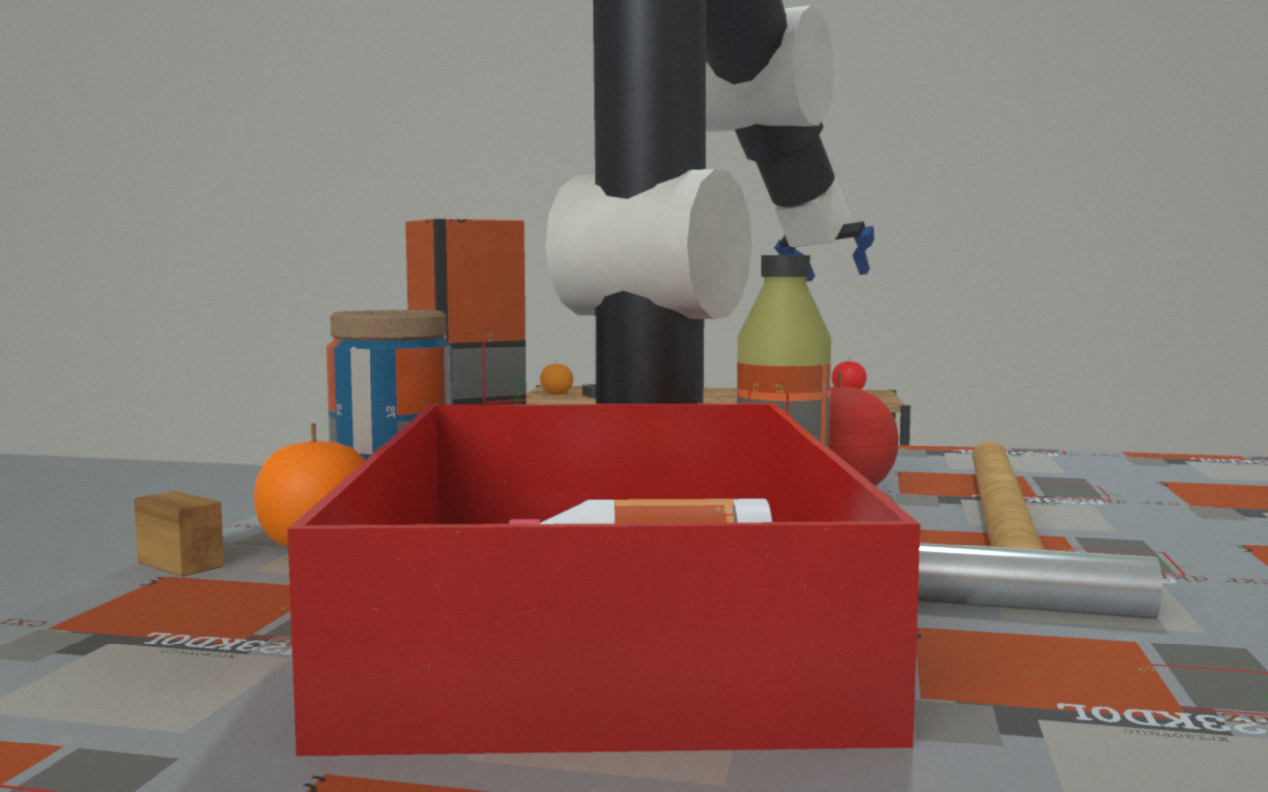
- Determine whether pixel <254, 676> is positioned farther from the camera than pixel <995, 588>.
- No
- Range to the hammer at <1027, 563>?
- 50.3 cm
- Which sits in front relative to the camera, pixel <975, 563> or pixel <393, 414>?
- Pixel <975, 563>
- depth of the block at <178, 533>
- 55.8 cm
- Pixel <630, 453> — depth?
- 65.1 cm
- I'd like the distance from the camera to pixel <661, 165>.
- 73.4 cm
